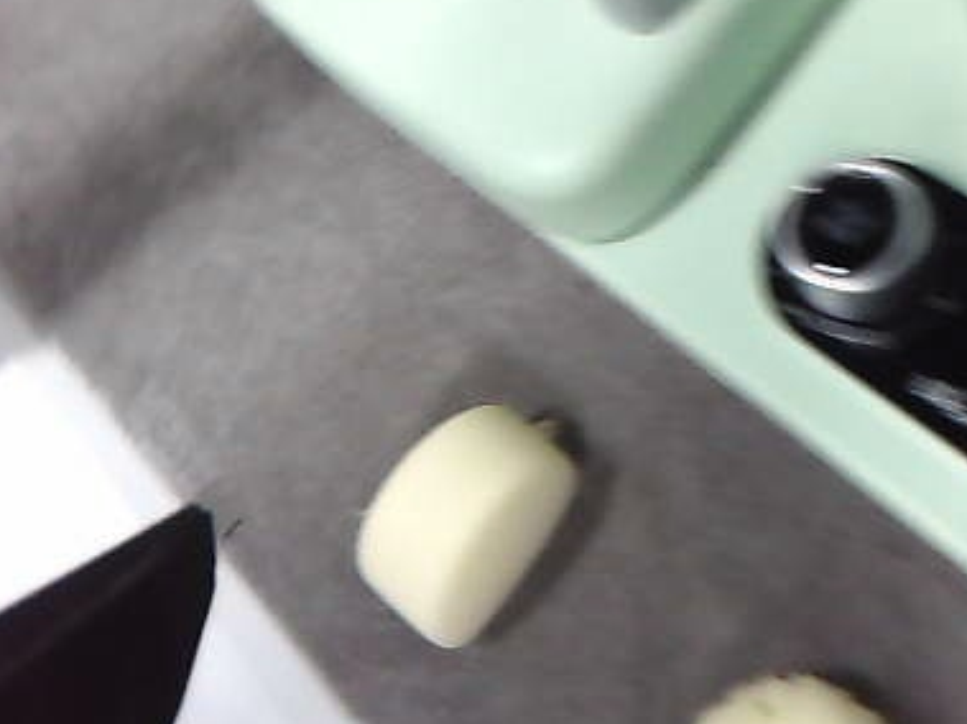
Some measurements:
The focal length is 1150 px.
How wide do my fingers need to spread to hold the smooth oblong bun? Roughly is fine. Tell me briefly.
For the smooth oblong bun, the width is 6 centimeters.
